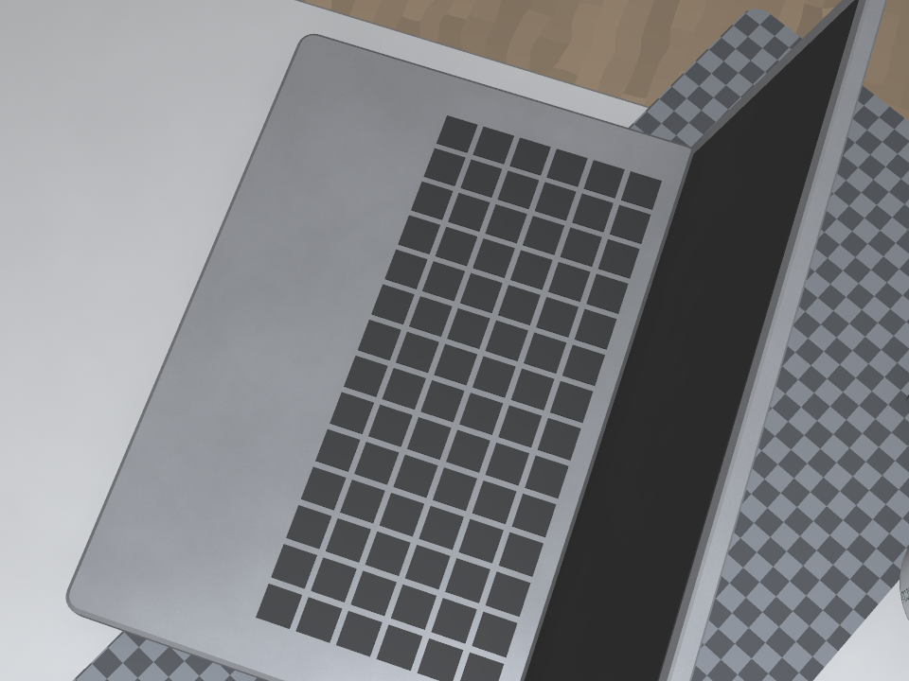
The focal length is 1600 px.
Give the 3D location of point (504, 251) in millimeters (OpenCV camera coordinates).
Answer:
(24, -43, 770)

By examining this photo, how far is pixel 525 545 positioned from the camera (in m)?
0.72

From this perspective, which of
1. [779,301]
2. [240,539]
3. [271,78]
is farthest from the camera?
[271,78]

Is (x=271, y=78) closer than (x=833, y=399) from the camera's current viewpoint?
No

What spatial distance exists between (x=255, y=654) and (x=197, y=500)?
0.248 feet

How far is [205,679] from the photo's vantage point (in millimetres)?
716

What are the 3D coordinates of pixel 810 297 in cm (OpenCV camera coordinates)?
(17.3, -2.1, 77.6)

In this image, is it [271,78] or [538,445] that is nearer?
[538,445]

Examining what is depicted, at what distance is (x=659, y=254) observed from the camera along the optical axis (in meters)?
0.77

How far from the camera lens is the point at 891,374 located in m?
0.76

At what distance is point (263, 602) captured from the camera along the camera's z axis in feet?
2.34

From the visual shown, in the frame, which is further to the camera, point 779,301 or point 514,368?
point 514,368

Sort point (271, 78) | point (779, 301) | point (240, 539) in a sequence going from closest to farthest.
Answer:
point (779, 301), point (240, 539), point (271, 78)

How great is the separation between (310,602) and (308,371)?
4.30 inches

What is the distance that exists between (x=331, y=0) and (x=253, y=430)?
93.0 cm

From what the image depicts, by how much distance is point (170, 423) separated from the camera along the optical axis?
743 millimetres

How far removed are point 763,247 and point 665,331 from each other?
9.9 centimetres

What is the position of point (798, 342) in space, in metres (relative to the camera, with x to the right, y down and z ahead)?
(0.165, 0.001, 0.768)

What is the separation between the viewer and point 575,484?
0.73 meters

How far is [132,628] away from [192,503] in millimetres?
62

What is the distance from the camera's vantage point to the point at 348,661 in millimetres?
706

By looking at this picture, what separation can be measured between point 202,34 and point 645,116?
0.760 ft

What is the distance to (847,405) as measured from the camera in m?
0.76
